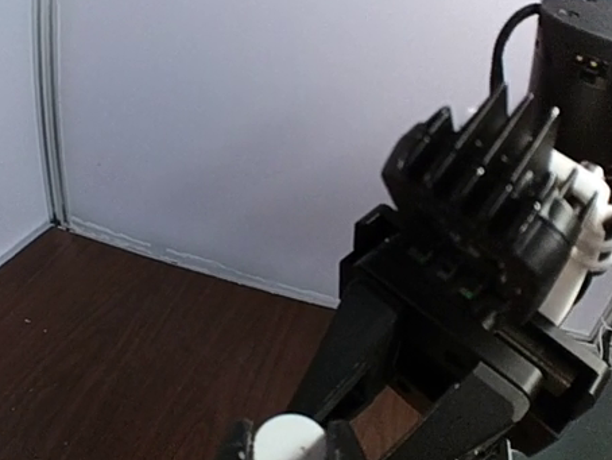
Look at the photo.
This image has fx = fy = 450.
1. I need the depth offset of the spot at (192, 26) relative to the spot at (434, 221), please. Use a full sentence.
The additional distance from the camera to the spot at (192, 26), beyond the spot at (434, 221), is 50 cm.
2. the camera and the spot at (244, 333) more than 30 cm apart?
Yes.
3. quick q: the spot at (61, 29) farther from cam than the spot at (361, 385)?
Yes.
4. distance camera the spot at (77, 76)
Use a full sentence.
The depth of the spot at (77, 76) is 66 cm.
5. what is distance of the spot at (340, 217) to the camera
Use a full sentence.
Looking through the camera, the spot at (340, 217) is about 67 cm away.
